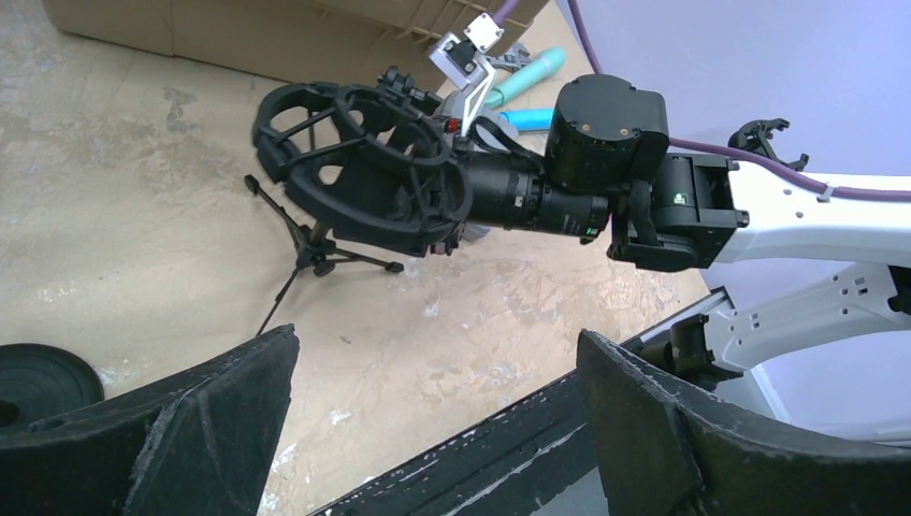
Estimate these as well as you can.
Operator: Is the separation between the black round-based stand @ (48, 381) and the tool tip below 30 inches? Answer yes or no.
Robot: yes
